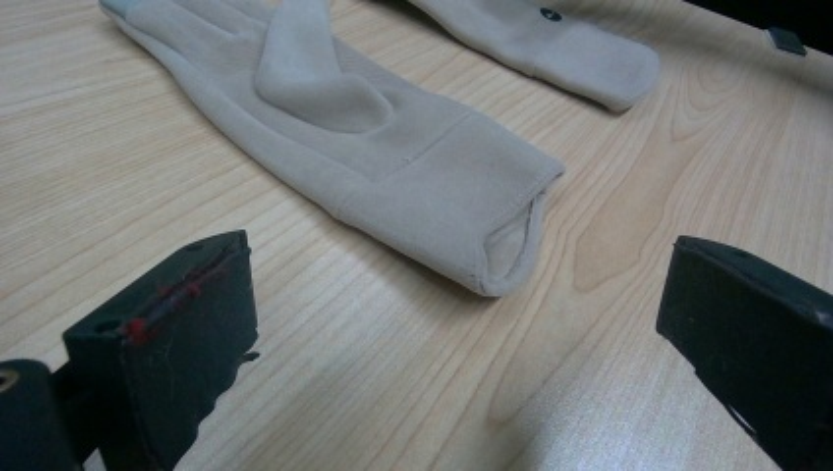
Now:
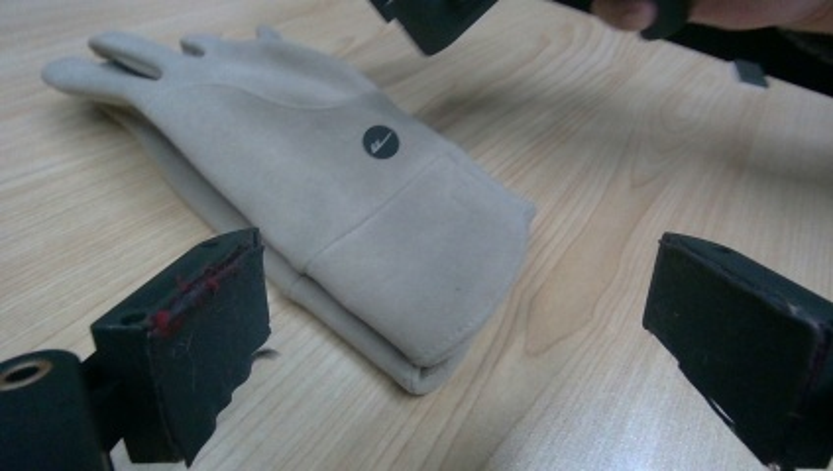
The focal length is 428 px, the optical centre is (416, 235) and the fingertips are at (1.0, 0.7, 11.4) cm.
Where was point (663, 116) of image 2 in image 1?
[700, 76]
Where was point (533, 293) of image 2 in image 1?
[579, 233]
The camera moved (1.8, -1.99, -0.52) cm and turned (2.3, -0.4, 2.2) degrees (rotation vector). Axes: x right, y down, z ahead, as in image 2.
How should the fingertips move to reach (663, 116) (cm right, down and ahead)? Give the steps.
Match in image 1: (700, 76)
Lens distortion: small
Without the rotation = (700, 76) rotated by (-2.3, 0.4, -2.2) degrees = (694, 84)
Parallax in y = 84 - 116 = -32 px
Pixels from centre = 84 - 235 = -151 px
Depth = (focal length * move down - pixels from centre * move ahead) / parallax = (428 * (-1.99) - (-151) * (-0.52)) / (-32) = (-851.72 - 78.52) / (-32) = -930.24 / (-32) = 29.1 cm
Right of the camera: about 16.9 cm
Down from the camera: about -8.2 cm
From the fingertips = (right, down, depth) - fingertips = (16.9, -8.2, 29.1) - (1.0, 0.7, 11.4) = (15.9, -8.9, 17.7) cm
If I closed now, would that point be between the fingertips? no
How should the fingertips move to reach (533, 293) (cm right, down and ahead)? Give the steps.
Match in image 1: (579, 233)
Lens distortion: small
Without the rotation = (579, 233) rotated by (-2.3, 0.4, -2.2) degrees = (583, 244)
Parallax in x = 583 - 533 = 50 px
Pixels from centre = 583 - 416 = 167 px
Depth = (focal length * move right - pixels from centre * move ahead) / parallax = (428 * 1.8 - 167 * (-0.52)) / 50 = (770.4 - (-86.84)) / 50 = 857.24 / 50 = 17.1 cm
Right of the camera = (x - centre x) * depth / focal length = (533 - 416) * 17.1 / 428 = 4.7 cm
Down from the camera = (y - centre y) * depth / focal length = (293 - 235) * 17.1 / 428 = 2.3 cm
From the fingertips = (right, down, depth) - fingertips = (4.7, 2.3, 17.1) - (1.0, 0.7, 11.4) = (3.7, 1.6, 5.7) cm
If I closed now, would that point be between the fingertips? no
